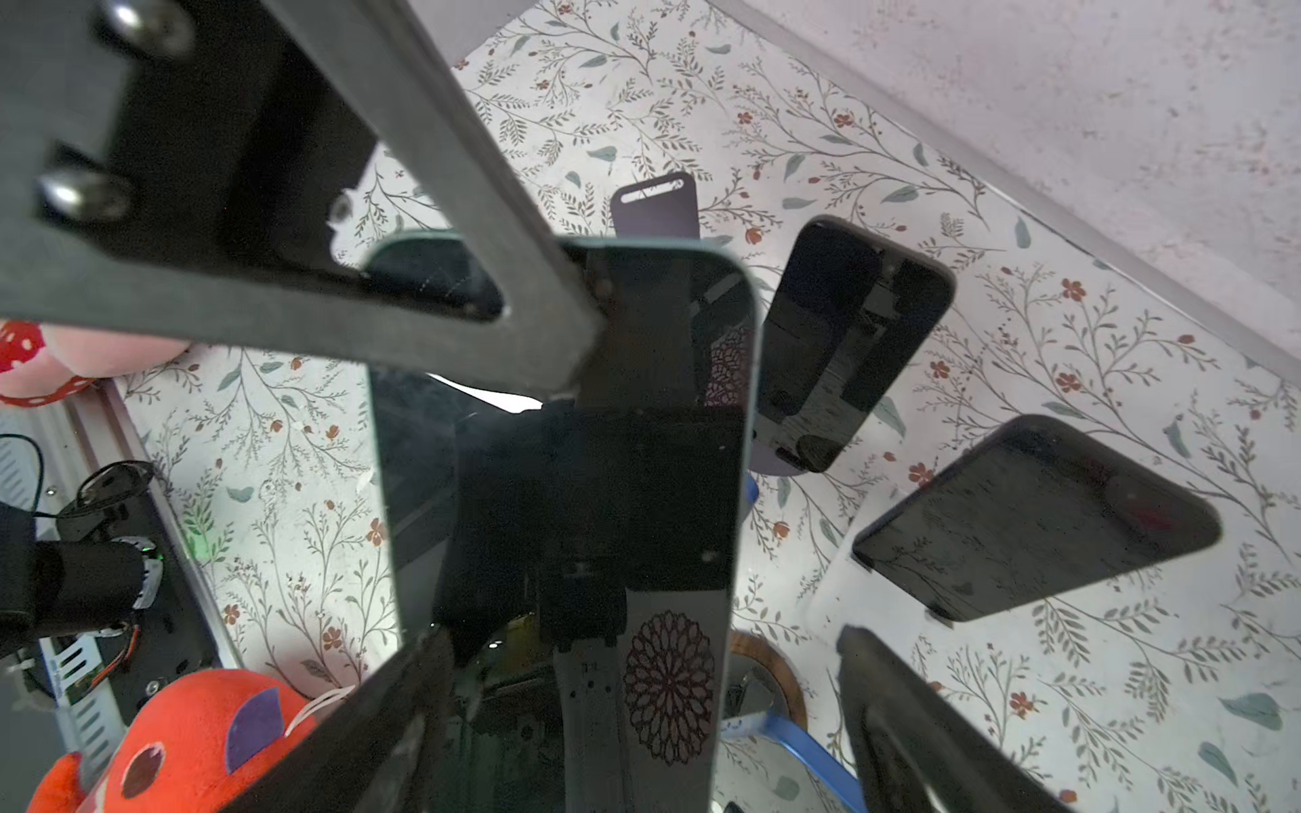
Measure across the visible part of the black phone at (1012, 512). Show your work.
Real size ~ 14.6 cm
Edge pixels: (857, 560), (1150, 471)
Size in the image = sqrt((1150 - 857)**2 + (560 - 471)**2) = 306 px
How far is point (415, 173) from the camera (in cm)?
6.4
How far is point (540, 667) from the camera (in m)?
0.098
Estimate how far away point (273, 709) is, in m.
0.278
